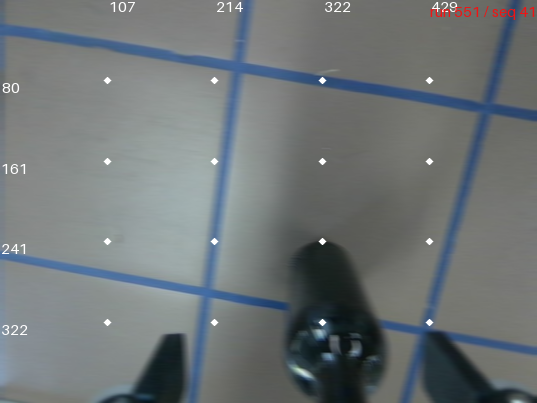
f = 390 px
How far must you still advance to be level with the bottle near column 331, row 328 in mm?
93mm.
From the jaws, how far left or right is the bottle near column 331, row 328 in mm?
28mm to the right.
